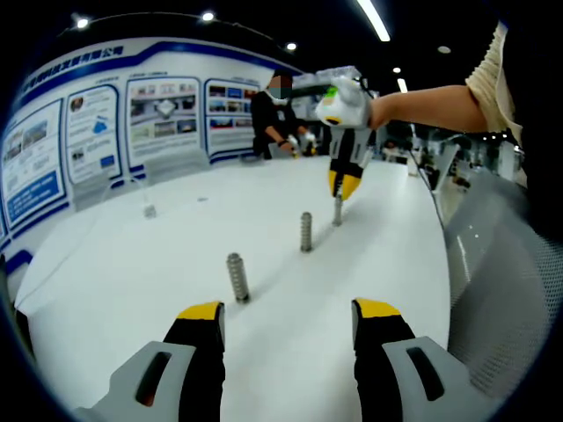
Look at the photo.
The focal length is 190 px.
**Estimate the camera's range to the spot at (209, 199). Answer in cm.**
51.3 centimetres

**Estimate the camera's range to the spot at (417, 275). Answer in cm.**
19.2 centimetres

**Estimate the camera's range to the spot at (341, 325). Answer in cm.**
14.6 centimetres

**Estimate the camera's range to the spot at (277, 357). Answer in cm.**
12.0 centimetres

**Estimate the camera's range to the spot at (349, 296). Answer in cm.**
18.0 centimetres

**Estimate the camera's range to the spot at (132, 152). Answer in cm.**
139.3 centimetres

